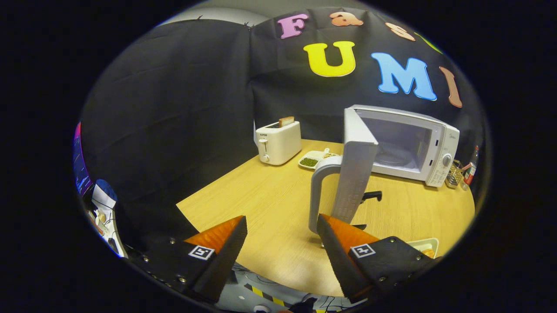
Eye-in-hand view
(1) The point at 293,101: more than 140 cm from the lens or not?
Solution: no
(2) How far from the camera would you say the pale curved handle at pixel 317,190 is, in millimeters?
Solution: 155 mm
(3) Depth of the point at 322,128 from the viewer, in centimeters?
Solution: 83.6 cm
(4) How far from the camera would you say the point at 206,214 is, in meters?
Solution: 0.349 m
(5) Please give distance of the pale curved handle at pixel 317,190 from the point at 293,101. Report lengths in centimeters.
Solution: 83.6 cm
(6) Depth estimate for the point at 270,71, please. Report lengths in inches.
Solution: 30.8 in
